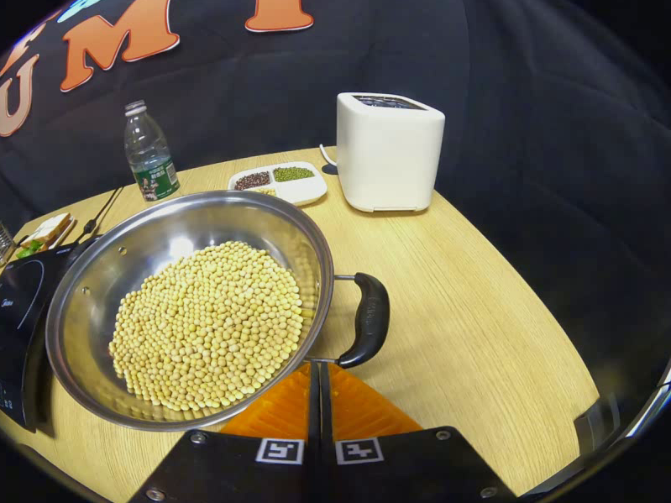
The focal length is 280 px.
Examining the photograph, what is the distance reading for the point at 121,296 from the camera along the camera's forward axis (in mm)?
207

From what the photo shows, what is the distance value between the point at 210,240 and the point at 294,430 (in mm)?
243

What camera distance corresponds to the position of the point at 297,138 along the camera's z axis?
24.79 inches

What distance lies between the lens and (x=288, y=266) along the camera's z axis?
0.244m

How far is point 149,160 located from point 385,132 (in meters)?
0.293

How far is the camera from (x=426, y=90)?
602 mm

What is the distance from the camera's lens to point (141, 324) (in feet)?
0.621

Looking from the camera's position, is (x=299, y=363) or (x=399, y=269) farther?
(x=399, y=269)

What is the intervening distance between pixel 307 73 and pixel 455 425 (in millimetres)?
753

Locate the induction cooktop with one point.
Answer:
(6, 319)

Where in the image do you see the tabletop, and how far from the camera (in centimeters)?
[474,312], 22.7 centimeters

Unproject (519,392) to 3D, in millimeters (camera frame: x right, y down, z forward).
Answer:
(158, 133, 156)

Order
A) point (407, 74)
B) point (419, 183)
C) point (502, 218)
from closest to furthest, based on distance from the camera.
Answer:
point (419, 183)
point (407, 74)
point (502, 218)

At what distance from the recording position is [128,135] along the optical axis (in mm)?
231

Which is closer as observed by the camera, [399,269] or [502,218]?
[399,269]

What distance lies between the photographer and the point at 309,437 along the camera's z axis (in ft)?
0.238

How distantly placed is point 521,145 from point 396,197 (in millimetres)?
533

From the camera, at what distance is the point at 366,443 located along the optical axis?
0.205ft

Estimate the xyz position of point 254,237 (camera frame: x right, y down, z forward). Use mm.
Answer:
(-83, -17, 265)
